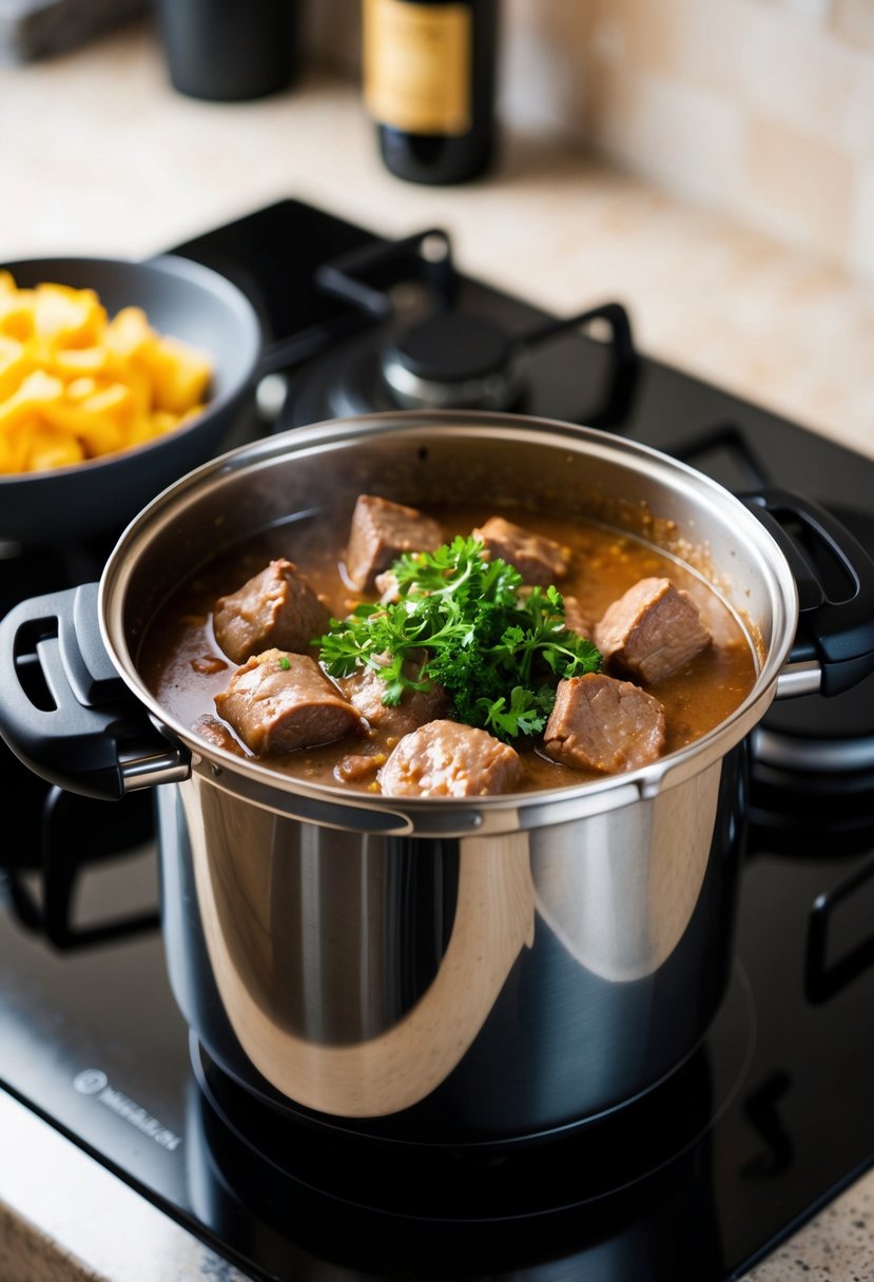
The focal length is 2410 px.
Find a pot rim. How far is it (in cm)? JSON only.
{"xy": [447, 811], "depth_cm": 68.1}
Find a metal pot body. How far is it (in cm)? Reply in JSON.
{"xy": [449, 886], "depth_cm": 71.3}
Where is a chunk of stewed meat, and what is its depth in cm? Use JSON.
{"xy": [285, 704], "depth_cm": 78.5}
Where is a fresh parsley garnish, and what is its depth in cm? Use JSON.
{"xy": [465, 640], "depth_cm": 79.3}
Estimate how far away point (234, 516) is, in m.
0.877
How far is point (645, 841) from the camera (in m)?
0.727
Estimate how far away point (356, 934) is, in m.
0.729
